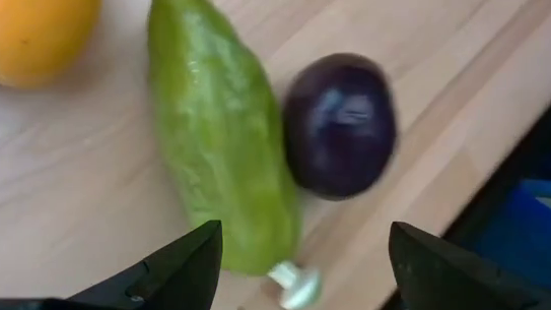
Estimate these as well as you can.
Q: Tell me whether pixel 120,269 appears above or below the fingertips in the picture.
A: below
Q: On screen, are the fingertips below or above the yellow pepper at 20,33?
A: below
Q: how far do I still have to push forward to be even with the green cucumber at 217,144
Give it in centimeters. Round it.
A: 3 centimeters
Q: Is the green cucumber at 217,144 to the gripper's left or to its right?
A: left
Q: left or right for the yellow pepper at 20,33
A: left
